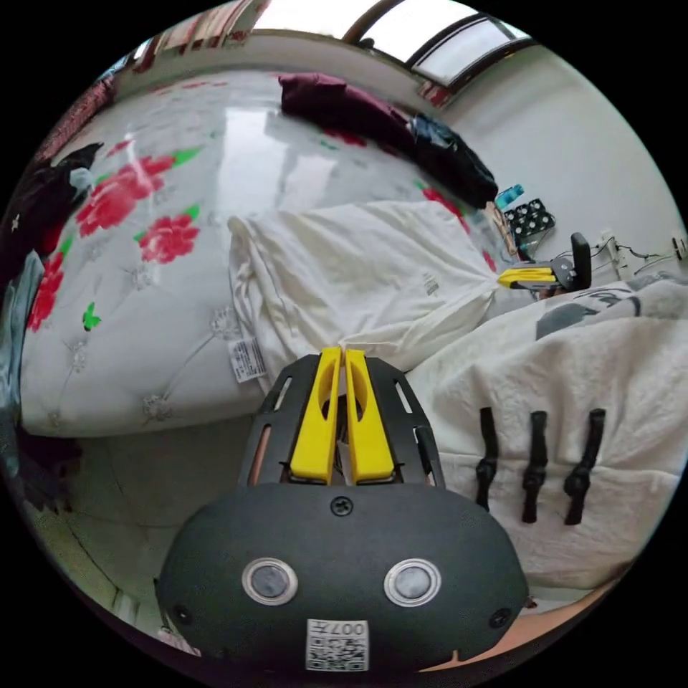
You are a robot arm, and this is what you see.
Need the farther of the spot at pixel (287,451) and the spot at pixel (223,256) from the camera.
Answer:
spot at pixel (223,256)
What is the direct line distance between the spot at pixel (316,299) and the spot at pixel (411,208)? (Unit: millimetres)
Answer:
409
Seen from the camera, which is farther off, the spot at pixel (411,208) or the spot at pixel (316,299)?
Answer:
spot at pixel (411,208)
